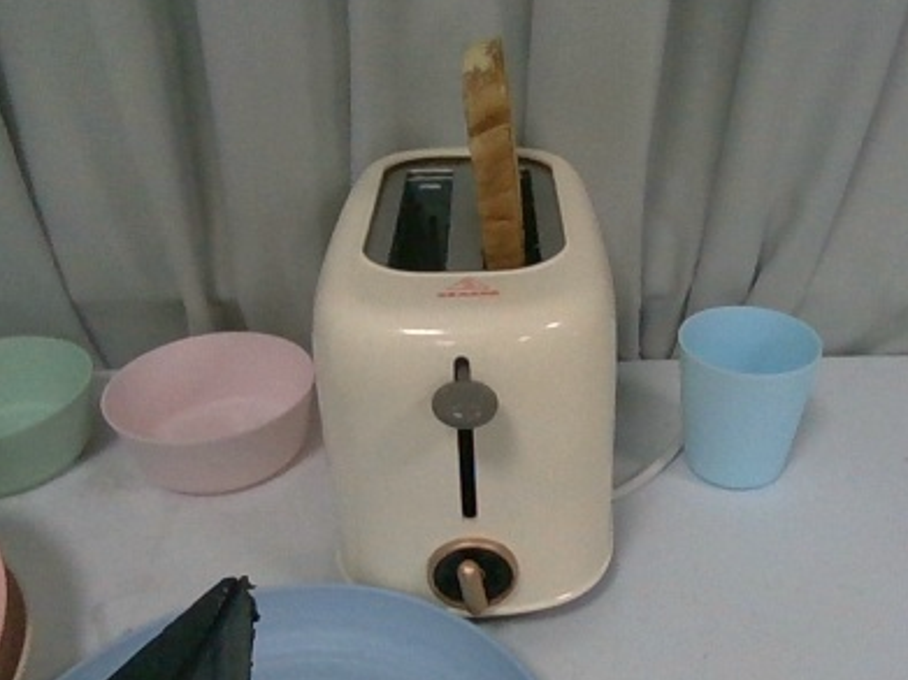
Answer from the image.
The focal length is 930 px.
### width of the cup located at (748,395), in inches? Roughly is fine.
3 inches

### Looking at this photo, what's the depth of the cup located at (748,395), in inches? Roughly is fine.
19 inches

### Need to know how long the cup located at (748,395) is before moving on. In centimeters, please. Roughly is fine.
10 centimeters

